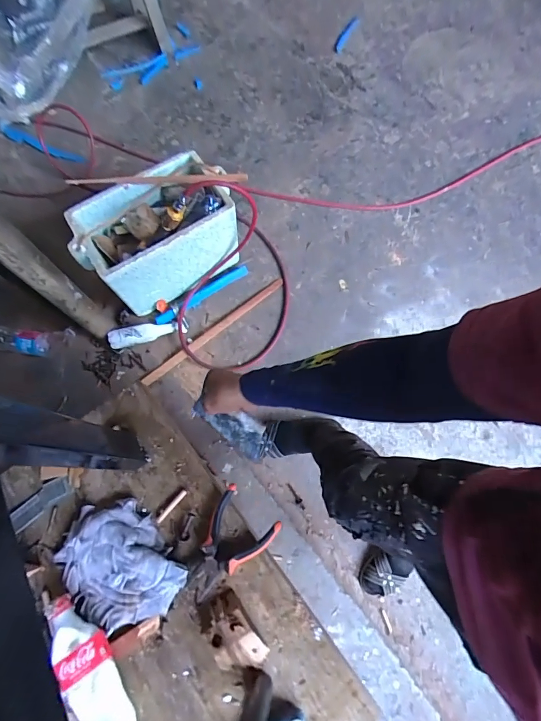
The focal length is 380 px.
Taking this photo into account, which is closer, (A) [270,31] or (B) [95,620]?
(B) [95,620]

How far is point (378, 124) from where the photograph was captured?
1.46 m

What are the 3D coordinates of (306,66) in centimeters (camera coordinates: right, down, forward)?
(14.8, -120.6, 156.3)

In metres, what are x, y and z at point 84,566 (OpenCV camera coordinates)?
(-0.269, 0.298, 0.551)

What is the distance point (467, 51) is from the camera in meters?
1.48

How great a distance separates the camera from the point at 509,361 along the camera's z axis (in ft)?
0.80

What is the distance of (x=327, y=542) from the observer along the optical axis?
1.10m

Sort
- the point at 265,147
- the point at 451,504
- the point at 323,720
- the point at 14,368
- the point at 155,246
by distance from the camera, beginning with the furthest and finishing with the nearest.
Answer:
the point at 265,147, the point at 14,368, the point at 155,246, the point at 323,720, the point at 451,504

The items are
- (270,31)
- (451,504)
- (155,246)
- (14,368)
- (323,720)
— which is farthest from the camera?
(270,31)

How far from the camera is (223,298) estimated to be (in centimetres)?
126.6

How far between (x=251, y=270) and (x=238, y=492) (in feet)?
2.31

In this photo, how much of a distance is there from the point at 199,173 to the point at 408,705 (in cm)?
147.3

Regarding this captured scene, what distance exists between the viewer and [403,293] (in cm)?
128.6

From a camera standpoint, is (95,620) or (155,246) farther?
(155,246)

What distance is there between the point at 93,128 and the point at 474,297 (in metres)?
1.59

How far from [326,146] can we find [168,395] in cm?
107.9

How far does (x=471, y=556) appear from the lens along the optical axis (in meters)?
0.42

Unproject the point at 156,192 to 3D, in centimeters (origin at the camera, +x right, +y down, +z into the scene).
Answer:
(-33.7, -49.6, 112.5)

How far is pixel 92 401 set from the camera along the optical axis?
1.14 metres

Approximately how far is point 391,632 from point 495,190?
4.844 ft

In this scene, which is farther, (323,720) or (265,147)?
(265,147)

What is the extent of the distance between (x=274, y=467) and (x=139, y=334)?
1.903ft

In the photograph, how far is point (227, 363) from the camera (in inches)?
47.60
